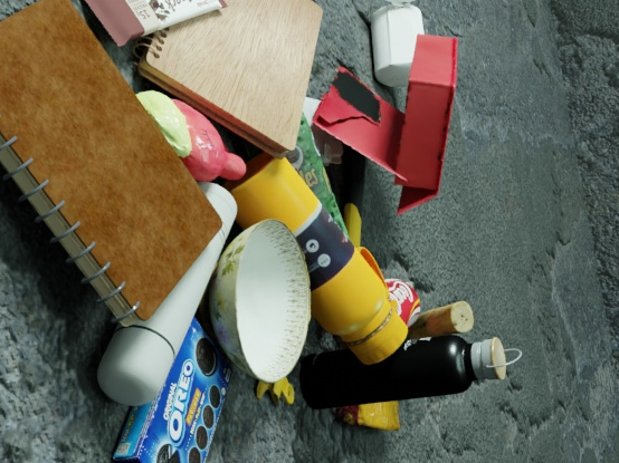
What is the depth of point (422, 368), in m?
1.036
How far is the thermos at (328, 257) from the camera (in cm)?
101.5
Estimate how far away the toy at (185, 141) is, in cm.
89.2
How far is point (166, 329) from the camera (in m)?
0.816
